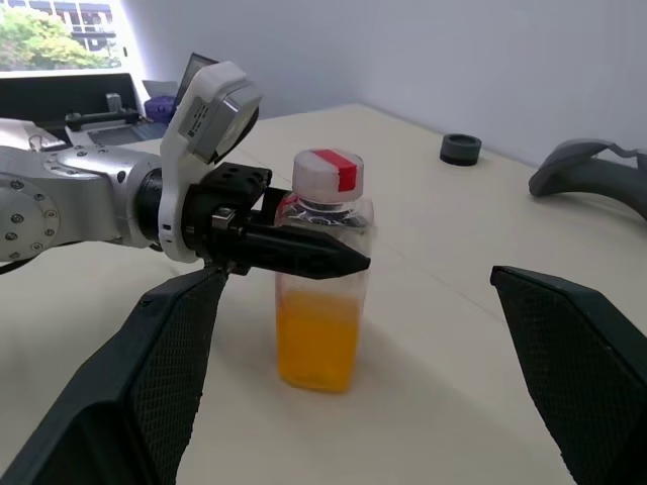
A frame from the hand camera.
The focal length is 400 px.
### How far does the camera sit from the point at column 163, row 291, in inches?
Somewhere near 3.1 inches.

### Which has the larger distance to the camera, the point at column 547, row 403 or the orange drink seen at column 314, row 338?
the orange drink seen at column 314, row 338

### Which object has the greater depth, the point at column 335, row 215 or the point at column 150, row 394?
The point at column 335, row 215, by depth.

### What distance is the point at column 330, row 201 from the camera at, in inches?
The point at column 330, row 201 sits about 8.1 inches away.

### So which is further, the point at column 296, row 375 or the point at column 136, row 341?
I think the point at column 296, row 375.

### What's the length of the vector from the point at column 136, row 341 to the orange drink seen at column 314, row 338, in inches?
I get 7.7 inches.

